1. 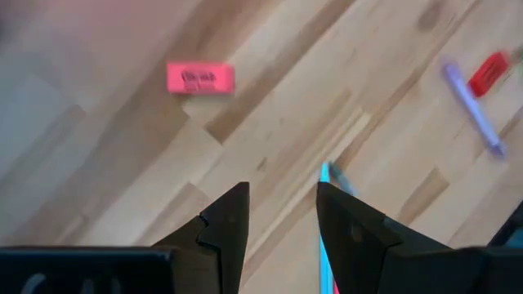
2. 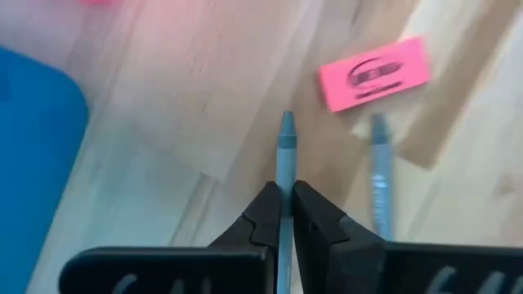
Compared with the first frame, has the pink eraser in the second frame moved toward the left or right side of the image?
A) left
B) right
B
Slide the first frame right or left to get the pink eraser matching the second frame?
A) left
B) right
B
